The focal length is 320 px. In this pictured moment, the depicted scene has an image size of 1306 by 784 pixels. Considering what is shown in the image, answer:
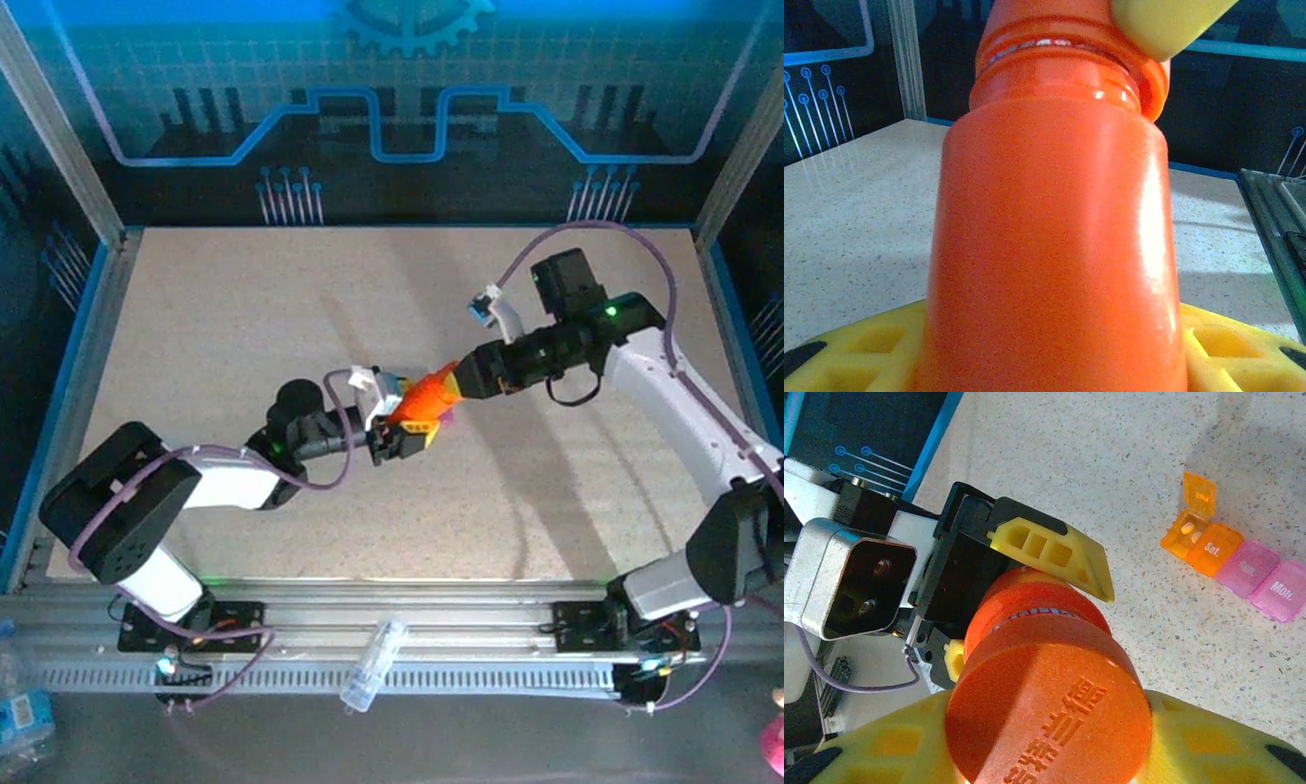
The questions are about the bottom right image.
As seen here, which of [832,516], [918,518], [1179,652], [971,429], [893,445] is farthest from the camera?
[893,445]

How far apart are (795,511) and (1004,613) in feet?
0.332

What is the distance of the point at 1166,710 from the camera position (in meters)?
0.076

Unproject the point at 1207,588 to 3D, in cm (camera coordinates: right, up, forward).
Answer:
(14.0, -0.1, 27.5)

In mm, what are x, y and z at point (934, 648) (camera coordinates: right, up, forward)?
(-58, -32, 169)

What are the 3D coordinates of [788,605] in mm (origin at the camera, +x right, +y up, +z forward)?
(-94, -6, 117)

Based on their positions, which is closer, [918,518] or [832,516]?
[832,516]

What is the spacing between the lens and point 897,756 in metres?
0.061

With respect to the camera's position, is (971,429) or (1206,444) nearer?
(1206,444)

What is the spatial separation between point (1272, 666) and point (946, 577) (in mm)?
242

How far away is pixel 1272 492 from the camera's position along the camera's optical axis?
25.4 cm

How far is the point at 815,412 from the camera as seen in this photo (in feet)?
1.811

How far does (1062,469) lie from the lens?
1.323 feet

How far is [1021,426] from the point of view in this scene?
1.529ft

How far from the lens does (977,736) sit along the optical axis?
7.2 centimetres

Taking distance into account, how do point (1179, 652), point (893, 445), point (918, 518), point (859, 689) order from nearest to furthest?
point (918, 518) < point (1179, 652) < point (859, 689) < point (893, 445)

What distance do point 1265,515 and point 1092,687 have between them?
0.854 ft

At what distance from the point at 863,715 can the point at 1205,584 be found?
71.5 cm

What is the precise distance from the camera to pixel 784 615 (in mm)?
118

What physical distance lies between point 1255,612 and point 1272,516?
7.7 centimetres

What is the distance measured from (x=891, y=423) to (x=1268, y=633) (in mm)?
701

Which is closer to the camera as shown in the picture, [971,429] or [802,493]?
[802,493]

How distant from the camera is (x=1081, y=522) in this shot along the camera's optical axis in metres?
0.373
